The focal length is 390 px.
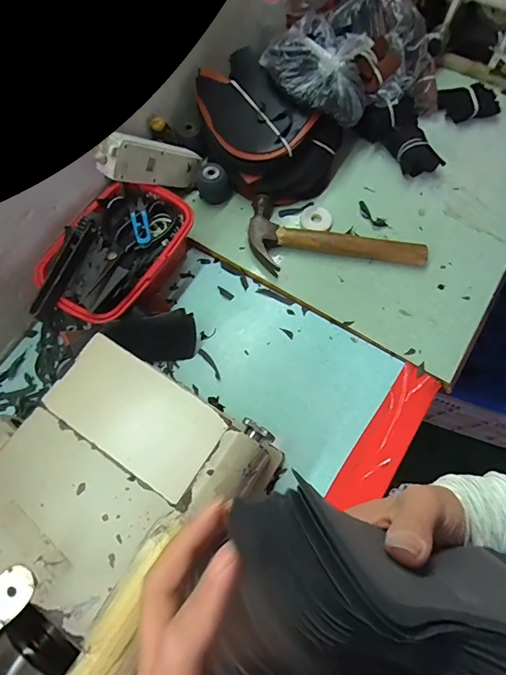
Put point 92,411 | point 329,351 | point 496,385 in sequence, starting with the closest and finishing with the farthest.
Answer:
1. point 92,411
2. point 329,351
3. point 496,385

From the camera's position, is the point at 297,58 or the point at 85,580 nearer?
the point at 85,580

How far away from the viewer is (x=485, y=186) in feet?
2.16

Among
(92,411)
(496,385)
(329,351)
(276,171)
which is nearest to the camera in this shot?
(92,411)

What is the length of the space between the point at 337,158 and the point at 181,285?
333 millimetres

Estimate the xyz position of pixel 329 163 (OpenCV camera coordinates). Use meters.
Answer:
(0.126, -0.284, 0.645)

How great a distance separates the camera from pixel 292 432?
524mm

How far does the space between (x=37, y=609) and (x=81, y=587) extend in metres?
0.04

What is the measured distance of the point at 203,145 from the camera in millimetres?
639

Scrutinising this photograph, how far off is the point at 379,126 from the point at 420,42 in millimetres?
156

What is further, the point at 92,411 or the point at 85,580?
the point at 92,411

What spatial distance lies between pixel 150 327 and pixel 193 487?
24.4 cm

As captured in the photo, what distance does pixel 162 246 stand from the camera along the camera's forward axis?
549 mm

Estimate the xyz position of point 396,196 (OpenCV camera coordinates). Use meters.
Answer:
(0.235, -0.231, 0.646)

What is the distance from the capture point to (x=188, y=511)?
35.8 cm

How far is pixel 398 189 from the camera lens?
2.134 feet

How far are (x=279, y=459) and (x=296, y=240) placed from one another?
12.49 inches

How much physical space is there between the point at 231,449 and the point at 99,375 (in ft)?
0.52

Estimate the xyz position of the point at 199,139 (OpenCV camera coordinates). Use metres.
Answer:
(-0.086, -0.320, 0.637)

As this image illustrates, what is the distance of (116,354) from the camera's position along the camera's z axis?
0.42 metres

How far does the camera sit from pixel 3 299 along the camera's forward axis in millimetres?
528

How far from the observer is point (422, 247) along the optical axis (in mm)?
585

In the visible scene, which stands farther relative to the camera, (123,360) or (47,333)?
(47,333)
